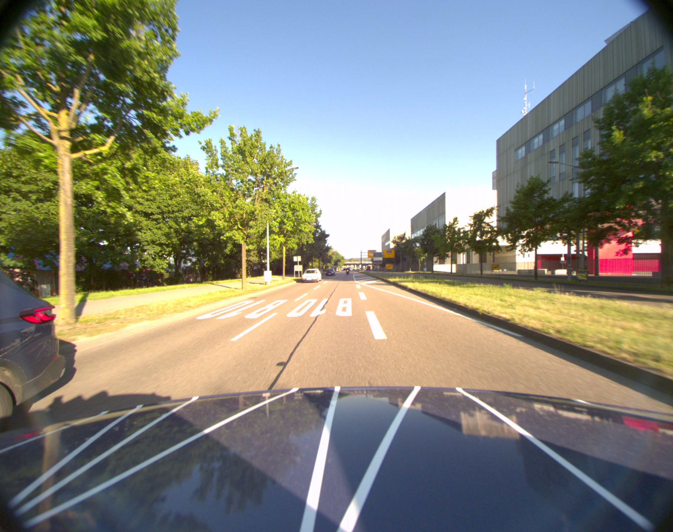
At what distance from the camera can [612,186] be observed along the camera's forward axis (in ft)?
48.2

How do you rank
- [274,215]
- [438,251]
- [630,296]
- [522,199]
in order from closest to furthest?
[630,296], [274,215], [522,199], [438,251]

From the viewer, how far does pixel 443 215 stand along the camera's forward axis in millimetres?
64974

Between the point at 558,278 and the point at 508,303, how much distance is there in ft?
97.8

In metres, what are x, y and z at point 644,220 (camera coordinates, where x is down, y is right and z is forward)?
(-2.78, 17.80, 13.70)

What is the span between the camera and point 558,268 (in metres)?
29.2

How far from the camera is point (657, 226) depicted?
14220 millimetres

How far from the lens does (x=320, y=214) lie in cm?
3446

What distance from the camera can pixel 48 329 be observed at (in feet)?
8.43

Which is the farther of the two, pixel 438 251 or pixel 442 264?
pixel 442 264

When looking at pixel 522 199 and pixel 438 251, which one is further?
pixel 438 251

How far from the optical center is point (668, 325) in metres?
5.20

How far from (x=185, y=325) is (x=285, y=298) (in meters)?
5.98

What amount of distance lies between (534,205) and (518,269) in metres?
16.5

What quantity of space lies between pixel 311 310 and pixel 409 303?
14.2 feet

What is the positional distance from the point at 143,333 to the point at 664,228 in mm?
25453

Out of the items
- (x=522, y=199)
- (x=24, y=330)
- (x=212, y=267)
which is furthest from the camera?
(x=212, y=267)

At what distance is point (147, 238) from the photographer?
17212 mm

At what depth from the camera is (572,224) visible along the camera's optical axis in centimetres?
1889

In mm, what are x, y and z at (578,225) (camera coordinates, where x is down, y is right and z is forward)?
(-3319, 18595, 18267)

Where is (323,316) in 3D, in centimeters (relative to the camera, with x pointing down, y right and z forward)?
(160, -47, 800)

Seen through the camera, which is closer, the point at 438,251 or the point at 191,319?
the point at 191,319

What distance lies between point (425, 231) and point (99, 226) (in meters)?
52.2
